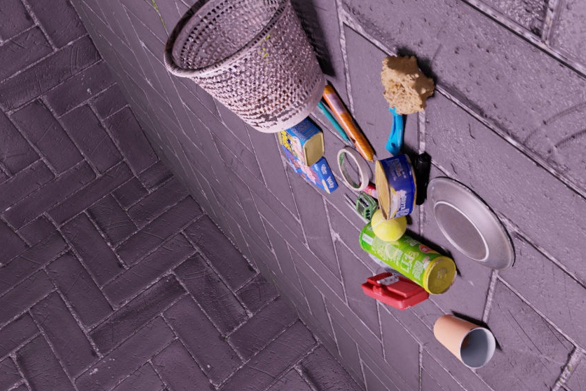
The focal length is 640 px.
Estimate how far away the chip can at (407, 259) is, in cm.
121.1
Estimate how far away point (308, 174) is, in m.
1.419
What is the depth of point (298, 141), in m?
1.280
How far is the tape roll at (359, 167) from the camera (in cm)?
121.5
